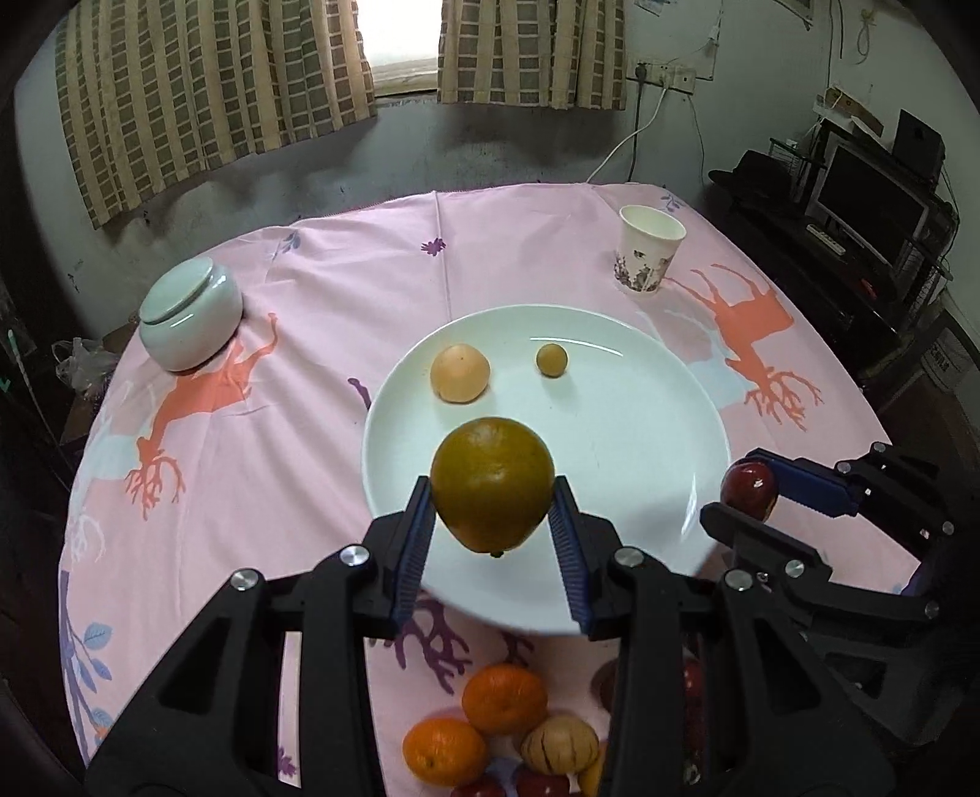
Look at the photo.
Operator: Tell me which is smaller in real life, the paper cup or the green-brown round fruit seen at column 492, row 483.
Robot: The green-brown round fruit
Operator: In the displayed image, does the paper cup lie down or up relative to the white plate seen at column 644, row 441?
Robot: Up
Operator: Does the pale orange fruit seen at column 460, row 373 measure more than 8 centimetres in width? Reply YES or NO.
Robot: NO
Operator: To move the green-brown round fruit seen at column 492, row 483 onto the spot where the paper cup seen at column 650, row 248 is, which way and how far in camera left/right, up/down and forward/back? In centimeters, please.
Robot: 15.4 centimetres to the right, 16.0 centimetres up, 22.4 centimetres forward
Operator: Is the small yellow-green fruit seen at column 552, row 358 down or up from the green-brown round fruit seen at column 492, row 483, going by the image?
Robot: Up
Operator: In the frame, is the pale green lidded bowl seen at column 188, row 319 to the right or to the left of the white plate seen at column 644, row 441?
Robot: Left
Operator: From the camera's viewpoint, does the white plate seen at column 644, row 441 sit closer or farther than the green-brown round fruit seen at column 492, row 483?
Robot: Farther
